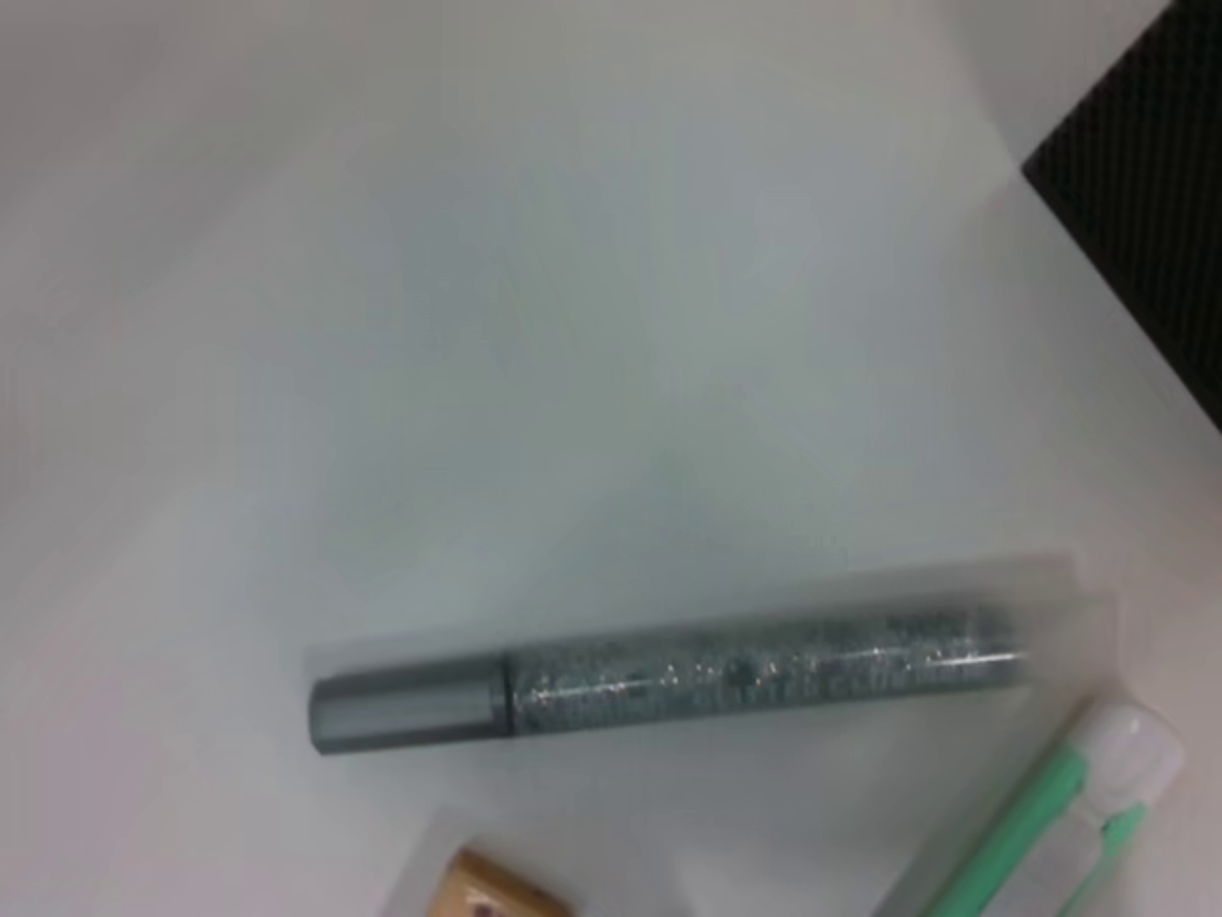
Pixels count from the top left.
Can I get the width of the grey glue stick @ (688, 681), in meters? Roughly 0.014 m
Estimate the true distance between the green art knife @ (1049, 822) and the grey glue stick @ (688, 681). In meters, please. Roughly 0.060 m
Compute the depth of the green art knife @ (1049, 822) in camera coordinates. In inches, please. Roughly 7.2 in
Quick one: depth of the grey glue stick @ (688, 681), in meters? Roughly 0.187 m
